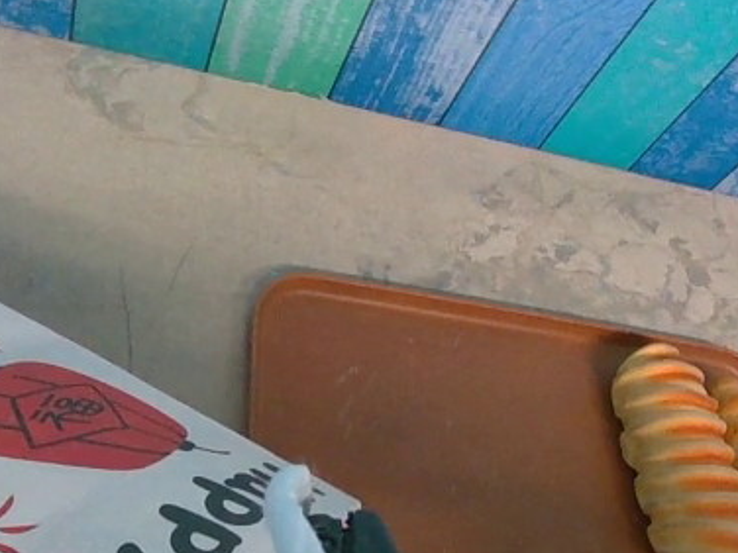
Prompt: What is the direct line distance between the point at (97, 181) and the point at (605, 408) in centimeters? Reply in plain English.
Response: Roughly 34.6 cm.

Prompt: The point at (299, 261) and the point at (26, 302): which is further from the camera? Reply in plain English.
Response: Farther: the point at (299, 261)

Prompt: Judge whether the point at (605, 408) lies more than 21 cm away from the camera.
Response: yes

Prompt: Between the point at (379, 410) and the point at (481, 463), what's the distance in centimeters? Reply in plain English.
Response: Around 6.7 cm.

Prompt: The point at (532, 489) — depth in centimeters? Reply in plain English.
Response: Around 44.2 cm.

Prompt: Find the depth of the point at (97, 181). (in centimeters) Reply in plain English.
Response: It's 44.5 cm away.

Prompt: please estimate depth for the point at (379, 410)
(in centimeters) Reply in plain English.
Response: 43.1 cm, roughly.

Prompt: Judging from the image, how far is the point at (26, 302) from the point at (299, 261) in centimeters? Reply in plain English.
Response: 15.9 cm

